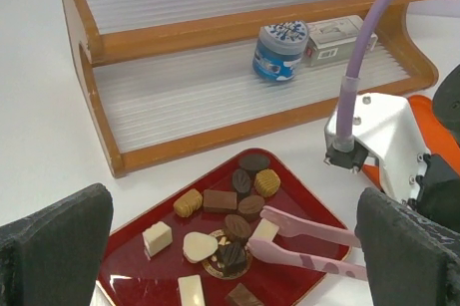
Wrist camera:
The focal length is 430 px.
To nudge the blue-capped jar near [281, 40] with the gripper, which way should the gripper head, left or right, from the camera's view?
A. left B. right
B
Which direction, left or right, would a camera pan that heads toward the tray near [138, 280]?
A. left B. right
A
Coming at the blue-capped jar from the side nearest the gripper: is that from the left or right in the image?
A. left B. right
A
